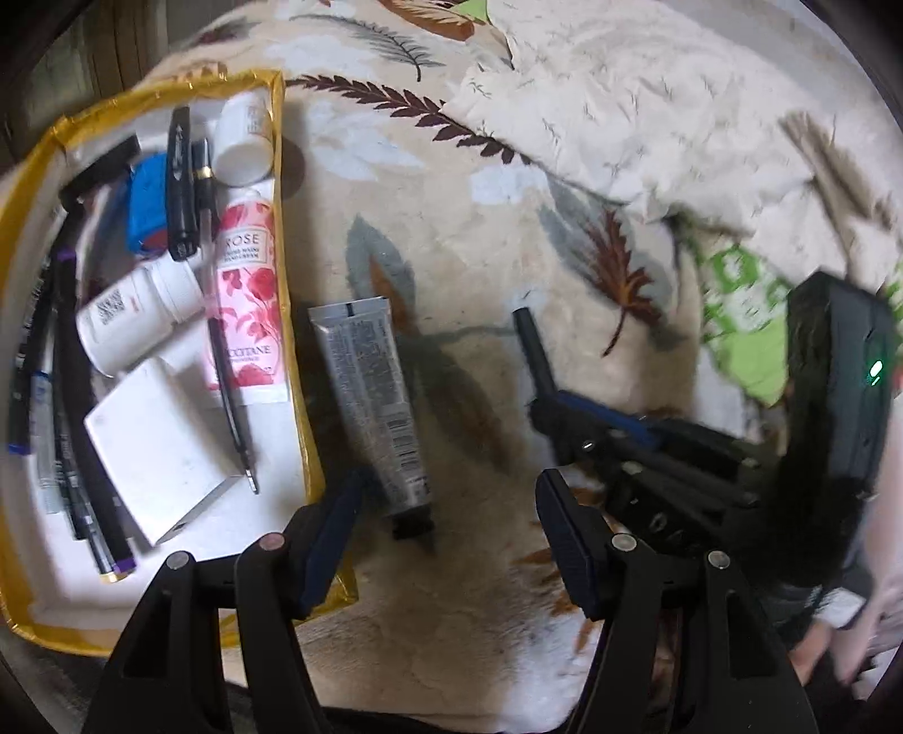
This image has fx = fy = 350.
How far back from the lens is the pink rose tube seen at column 246, row 305? Answer in a sentence. The camera is separated from the pink rose tube seen at column 246, row 305 by 12.3 centimetres.
How much jaw opening does the grey tube seen at column 373, row 390 require? Answer in a sentence. The grey tube seen at column 373, row 390 is approximately 2.7 centimetres in width.
Quick one: the gold-rimmed box or the cream quilt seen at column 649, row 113, which is farther out from the camera? Answer in a sentence. Comparing the cream quilt with the gold-rimmed box, the object at greater depth is the cream quilt.
Please estimate how far the gold-rimmed box seen at column 299, row 396 lies from the pink rose tube seen at column 246, row 305. Answer in a sentence. The vector from the gold-rimmed box to the pink rose tube seen at column 246, row 305 has a length of 5.3 centimetres.
